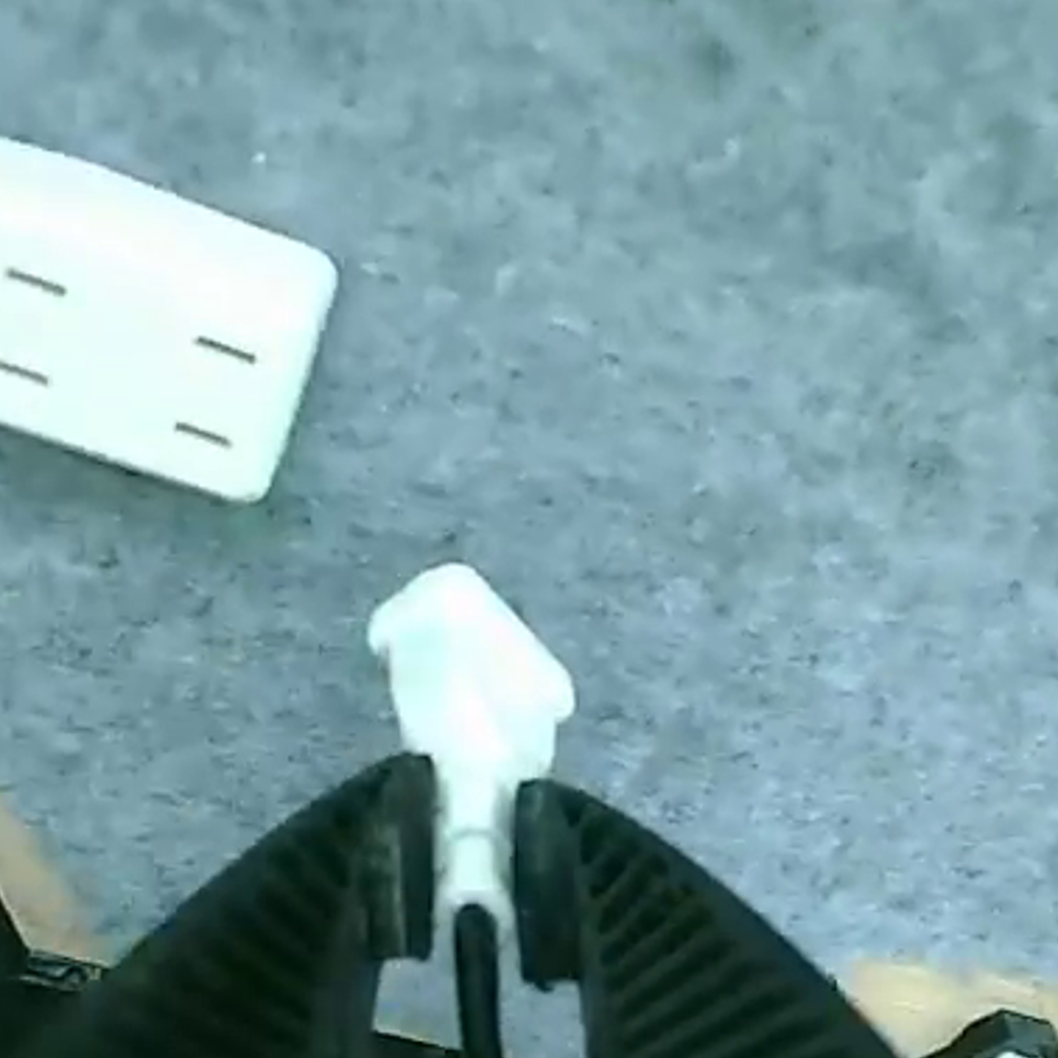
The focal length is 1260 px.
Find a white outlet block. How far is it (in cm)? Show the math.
Location: (90, 317)
Opposite edges: (21, 428), (110, 169)
Apparent size = sqrt((110 - 21)^2 + (428 - 169)^2) = 274 px
Real size ≈ 3.2 cm
Distance = focal length * real size / apparent size = 1260 * 3.2 / 274 = 14.7 cm
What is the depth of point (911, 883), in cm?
23.0
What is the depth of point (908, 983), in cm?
24.6
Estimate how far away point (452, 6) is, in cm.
14.4
